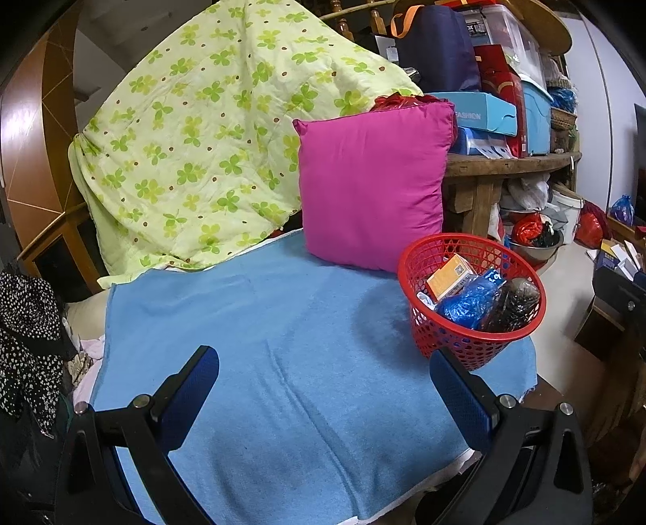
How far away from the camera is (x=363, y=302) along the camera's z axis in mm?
494

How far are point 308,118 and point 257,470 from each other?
2.861 ft

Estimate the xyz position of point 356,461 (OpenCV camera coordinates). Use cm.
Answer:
(4.3, 25.1, 23.7)

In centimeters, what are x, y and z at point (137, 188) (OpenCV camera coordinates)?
(-78.3, -32.8, 80.5)

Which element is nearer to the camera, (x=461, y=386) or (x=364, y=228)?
(x=461, y=386)

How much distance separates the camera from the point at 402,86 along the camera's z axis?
1.884 ft

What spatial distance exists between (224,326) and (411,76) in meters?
0.88

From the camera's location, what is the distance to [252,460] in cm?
24.9

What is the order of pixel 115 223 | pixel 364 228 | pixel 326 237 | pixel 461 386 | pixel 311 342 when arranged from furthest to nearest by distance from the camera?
pixel 115 223, pixel 326 237, pixel 364 228, pixel 311 342, pixel 461 386

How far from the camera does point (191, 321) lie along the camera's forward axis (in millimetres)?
545

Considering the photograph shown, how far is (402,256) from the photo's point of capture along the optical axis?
1.180 ft

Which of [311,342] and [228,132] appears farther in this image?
[228,132]

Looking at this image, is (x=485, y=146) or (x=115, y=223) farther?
(x=115, y=223)

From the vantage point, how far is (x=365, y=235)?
50.1 cm

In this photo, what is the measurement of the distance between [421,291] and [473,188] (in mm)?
372

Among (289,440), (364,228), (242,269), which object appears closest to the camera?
(289,440)

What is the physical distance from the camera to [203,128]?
86.2 centimetres

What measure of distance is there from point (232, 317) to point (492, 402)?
21.44 inches

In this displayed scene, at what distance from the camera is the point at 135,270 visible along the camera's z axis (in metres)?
0.86

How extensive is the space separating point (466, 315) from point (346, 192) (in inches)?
13.28

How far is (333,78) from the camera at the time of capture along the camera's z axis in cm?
61.2

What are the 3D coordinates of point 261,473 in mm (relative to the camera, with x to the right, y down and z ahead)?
(-83, 277, 233)

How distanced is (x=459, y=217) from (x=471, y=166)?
200mm
